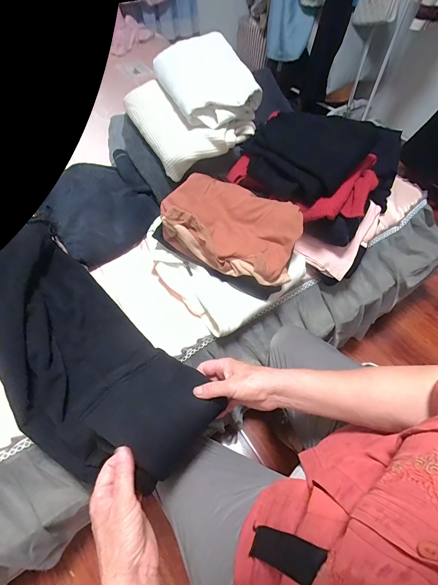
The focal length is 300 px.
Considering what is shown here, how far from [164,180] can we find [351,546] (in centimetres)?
76.4

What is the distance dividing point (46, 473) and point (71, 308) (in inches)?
11.88

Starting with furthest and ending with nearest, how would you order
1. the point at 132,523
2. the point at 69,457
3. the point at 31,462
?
the point at 31,462 > the point at 69,457 > the point at 132,523

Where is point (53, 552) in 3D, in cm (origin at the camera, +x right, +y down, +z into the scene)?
(-34.2, 53.8, 62.3)

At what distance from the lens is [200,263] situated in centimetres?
62.5

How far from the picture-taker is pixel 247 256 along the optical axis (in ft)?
1.968

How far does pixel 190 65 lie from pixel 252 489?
892 millimetres

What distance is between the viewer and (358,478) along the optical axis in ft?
0.955

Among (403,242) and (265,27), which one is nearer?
(403,242)

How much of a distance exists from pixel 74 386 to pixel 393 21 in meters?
2.085

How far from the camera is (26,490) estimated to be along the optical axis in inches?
20.91

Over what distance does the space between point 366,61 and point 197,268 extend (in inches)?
72.54

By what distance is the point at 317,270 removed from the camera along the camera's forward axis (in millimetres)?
717

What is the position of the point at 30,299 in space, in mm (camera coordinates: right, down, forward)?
(-369, 14, 590)

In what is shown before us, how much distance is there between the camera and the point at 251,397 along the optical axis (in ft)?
1.311

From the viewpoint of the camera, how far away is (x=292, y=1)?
1.661m

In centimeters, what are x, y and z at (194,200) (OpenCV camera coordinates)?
(-5.2, -19.8, 64.7)

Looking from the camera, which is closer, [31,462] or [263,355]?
[31,462]

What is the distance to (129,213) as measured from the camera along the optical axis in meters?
0.743

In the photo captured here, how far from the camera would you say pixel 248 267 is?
0.596 meters

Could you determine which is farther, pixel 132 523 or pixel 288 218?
pixel 288 218

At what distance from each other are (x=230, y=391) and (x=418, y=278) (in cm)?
81.6

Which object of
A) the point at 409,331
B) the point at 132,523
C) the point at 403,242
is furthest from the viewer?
the point at 409,331
